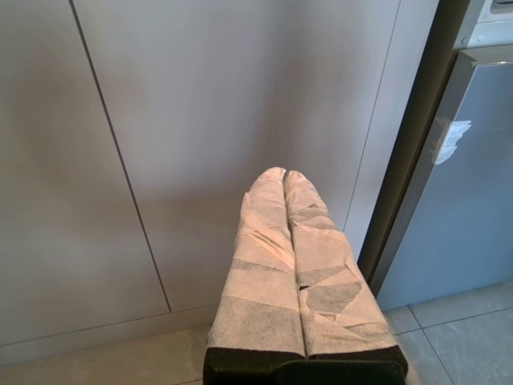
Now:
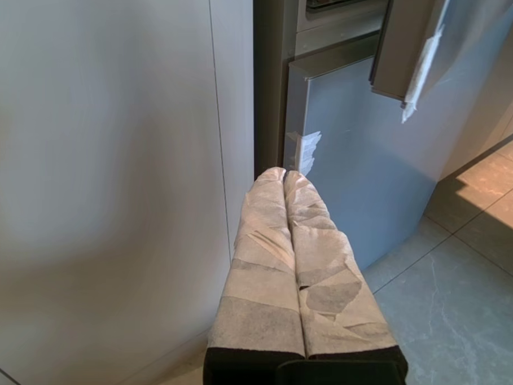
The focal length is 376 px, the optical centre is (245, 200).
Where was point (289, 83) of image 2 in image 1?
[454, 70]
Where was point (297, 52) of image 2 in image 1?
[471, 42]
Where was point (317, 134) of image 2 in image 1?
[467, 123]
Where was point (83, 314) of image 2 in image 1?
[218, 229]
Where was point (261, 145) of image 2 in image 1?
[406, 127]
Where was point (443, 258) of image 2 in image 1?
out of view
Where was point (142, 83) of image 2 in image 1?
[329, 42]
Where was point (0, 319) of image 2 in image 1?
[166, 207]
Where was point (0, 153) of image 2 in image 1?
[214, 74]
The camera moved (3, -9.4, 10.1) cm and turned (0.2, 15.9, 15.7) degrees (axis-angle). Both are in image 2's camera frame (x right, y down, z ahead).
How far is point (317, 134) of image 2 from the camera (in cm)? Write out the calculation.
Same point in image 1: (467, 123)
Lens distortion: small
With the camera's turn undone = (467, 123) rotated by (-0.2, -15.9, -15.7) degrees = (320, 94)
Parallax in y = 94 - 134 = -40 px
Pixels from centre = 94 - 200 = -106 px
Depth = (focal length * move down - pixels from centre * move ahead) / parallax = (376 * (-9.4) - (-106) * 10.1) / (-40) = (-3534.4 - (-1070.6)) / (-40) = -2463.8 / (-40) = 61.6 cm
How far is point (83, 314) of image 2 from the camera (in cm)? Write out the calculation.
Same point in image 1: (218, 229)
Lens distortion: small
With the camera's turn undone = (218, 229) rotated by (-0.2, -15.9, -15.7) degrees = (119, 253)
Parallax in y = 253 - 314 = -61 px
Pixels from centre = 253 - 200 = 53 px
Depth = (focal length * move down - pixels from centre * move ahead) / parallax = (376 * (-9.4) - 53 * 10.1) / (-61) = (-3534.4 - 535.3) / (-61) = -4069.7 / (-61) = 66.7 cm
